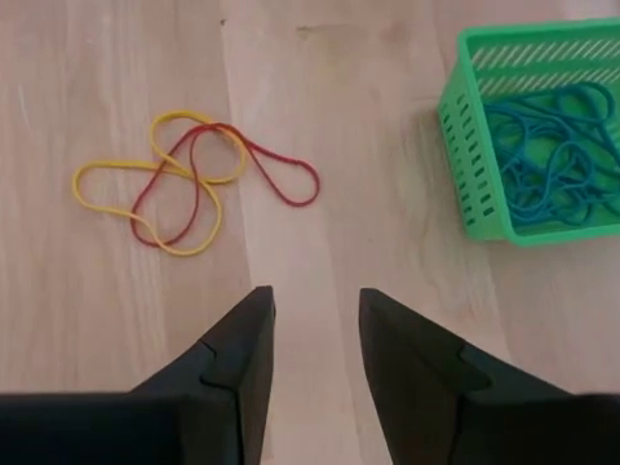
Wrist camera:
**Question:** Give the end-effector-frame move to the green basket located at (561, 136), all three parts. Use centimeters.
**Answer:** Right 16.7 cm, up 2.1 cm and forward 17.1 cm

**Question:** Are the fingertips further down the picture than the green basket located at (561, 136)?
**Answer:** Yes

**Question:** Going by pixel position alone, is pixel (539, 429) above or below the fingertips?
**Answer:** Below

